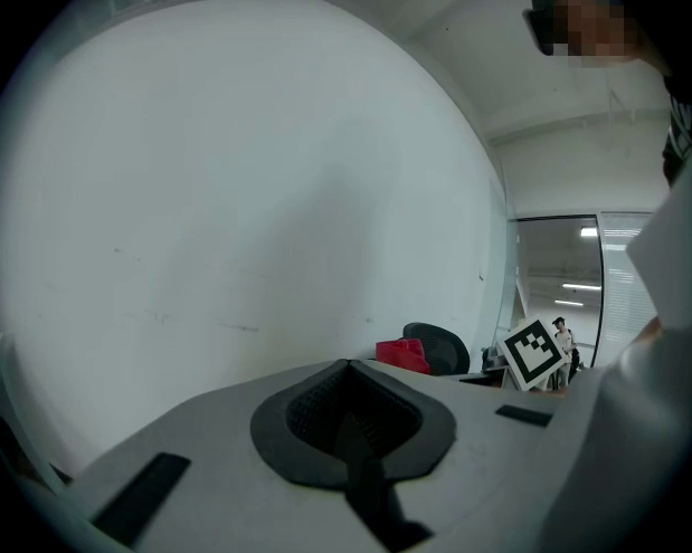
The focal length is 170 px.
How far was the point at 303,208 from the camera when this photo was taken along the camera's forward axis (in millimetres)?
323

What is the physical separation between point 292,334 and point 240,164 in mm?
348

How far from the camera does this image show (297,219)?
0.319 metres

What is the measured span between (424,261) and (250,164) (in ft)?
1.767

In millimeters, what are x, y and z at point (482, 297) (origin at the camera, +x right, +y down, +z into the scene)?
(834, 129, 863)

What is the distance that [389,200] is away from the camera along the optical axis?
43.8cm

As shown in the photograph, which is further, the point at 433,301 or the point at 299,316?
the point at 433,301

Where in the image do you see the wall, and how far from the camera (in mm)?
(246, 193), 266 mm

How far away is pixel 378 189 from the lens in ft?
1.369

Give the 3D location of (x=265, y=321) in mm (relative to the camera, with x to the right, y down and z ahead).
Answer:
(-151, 84, 294)

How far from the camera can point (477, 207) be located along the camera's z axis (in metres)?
0.800

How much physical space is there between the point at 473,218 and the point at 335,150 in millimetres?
818

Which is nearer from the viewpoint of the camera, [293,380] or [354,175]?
[293,380]

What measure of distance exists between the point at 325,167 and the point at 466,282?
0.785 meters

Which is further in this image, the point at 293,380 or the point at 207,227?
the point at 207,227

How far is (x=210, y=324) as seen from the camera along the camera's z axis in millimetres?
244

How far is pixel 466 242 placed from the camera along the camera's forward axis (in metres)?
0.704

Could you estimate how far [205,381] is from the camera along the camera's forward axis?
0.758ft
